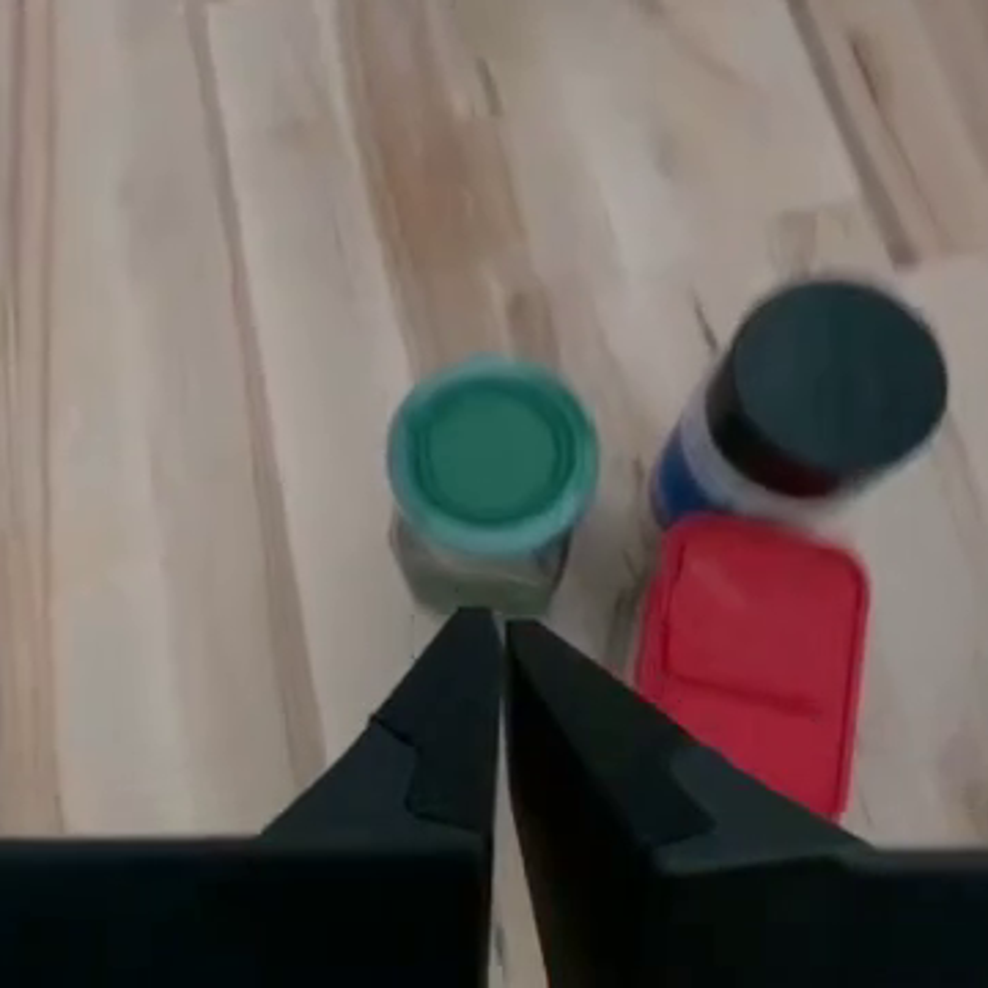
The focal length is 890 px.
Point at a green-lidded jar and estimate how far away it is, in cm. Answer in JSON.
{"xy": [489, 426], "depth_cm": 19.0}
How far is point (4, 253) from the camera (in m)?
0.335
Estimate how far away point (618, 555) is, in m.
0.288
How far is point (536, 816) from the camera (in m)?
0.087
